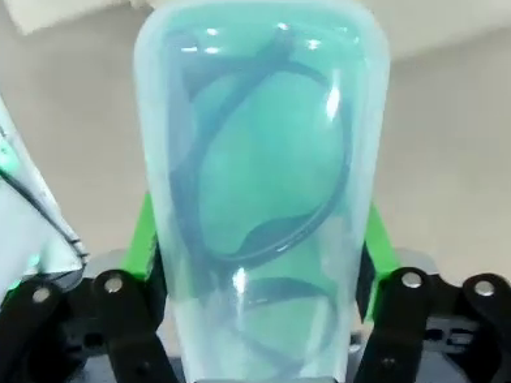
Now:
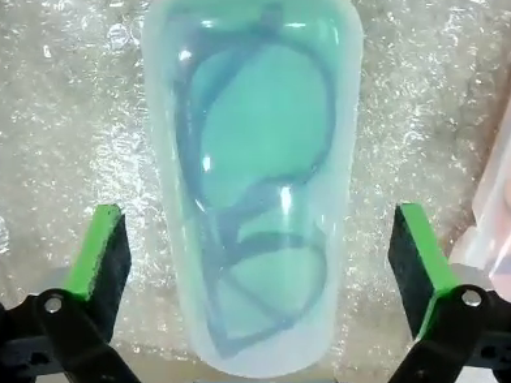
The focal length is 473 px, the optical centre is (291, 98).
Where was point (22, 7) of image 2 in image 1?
out of view
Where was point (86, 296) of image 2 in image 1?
on the gripper
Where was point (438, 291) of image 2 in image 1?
on the gripper
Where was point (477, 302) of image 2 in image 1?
on the gripper
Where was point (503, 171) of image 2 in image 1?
out of view
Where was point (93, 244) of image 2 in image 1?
on the gripper
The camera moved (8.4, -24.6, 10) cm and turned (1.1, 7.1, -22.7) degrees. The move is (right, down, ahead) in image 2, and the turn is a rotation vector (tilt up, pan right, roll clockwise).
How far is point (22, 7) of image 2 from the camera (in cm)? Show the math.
In image 1: out of view, so can't triangulate
Depth by eye ≈ 14.1 cm
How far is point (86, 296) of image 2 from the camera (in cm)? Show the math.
In image 1: it moves with the camera, so can't triangulate
Depth by eye ≈ 9.4 cm
